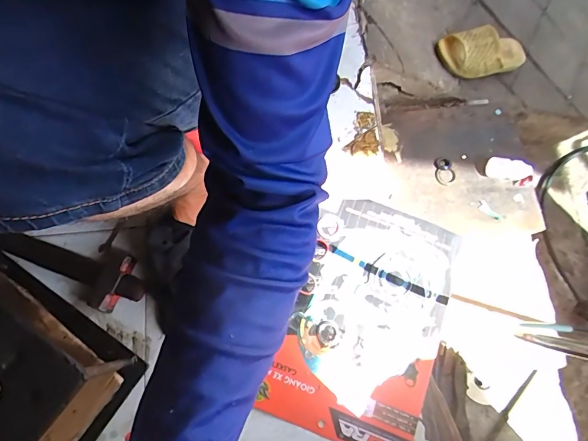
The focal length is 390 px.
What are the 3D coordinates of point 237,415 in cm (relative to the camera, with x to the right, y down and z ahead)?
(-3.3, 11.4, 22.5)

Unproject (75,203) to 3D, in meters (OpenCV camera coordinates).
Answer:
(-0.140, -0.011, 0.247)

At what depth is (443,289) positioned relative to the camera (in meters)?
0.615

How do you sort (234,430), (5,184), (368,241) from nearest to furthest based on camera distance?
(5,184) → (234,430) → (368,241)

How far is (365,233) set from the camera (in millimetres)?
633

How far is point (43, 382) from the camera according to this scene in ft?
1.250

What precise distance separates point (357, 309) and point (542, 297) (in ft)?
1.369

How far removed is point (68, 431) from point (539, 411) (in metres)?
0.760

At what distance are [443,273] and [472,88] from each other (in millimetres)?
506

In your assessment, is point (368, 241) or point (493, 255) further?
point (493, 255)

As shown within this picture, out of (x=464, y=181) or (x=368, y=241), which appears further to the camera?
(x=464, y=181)

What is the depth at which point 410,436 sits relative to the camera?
21.39 inches

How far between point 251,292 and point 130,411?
0.433 meters

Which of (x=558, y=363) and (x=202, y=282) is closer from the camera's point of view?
(x=202, y=282)

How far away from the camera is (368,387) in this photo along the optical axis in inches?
22.28

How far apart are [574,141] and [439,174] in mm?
693

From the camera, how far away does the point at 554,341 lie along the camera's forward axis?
0.318 meters

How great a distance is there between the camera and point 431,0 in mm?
987

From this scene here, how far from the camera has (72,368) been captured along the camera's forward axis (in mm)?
383

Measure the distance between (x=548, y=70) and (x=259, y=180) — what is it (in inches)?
49.04

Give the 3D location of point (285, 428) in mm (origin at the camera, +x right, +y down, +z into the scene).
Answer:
(-13, 296, 550)

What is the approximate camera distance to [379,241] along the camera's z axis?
0.623m

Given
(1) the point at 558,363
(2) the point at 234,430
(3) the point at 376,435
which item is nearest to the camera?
(2) the point at 234,430
